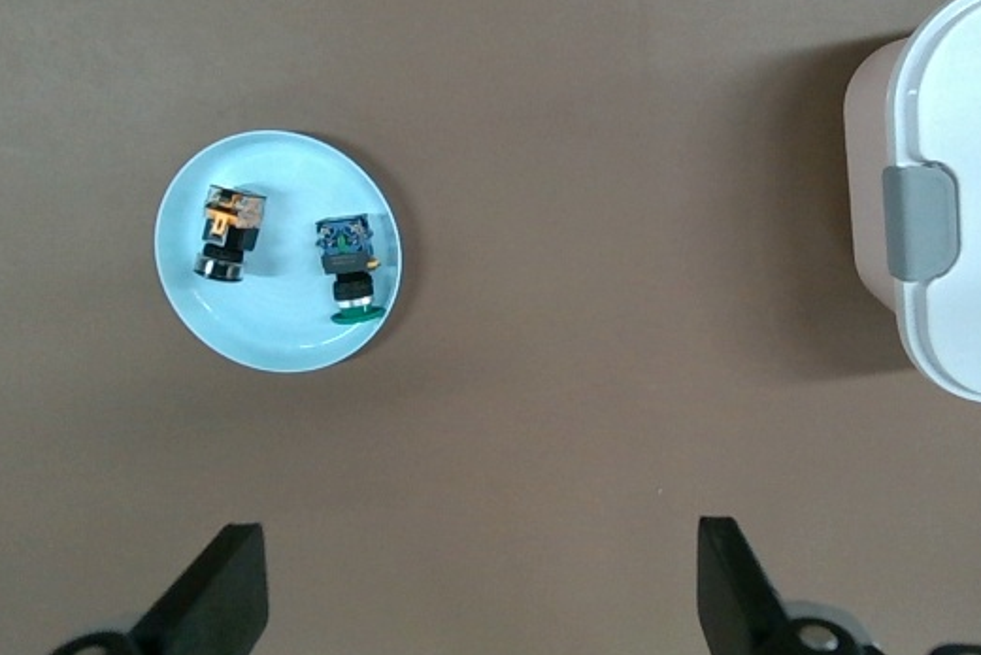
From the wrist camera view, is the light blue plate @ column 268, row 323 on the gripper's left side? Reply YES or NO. YES
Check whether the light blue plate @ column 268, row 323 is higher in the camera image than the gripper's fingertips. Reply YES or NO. YES
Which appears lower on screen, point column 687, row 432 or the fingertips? The fingertips
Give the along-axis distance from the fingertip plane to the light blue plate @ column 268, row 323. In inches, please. About 15.8 in
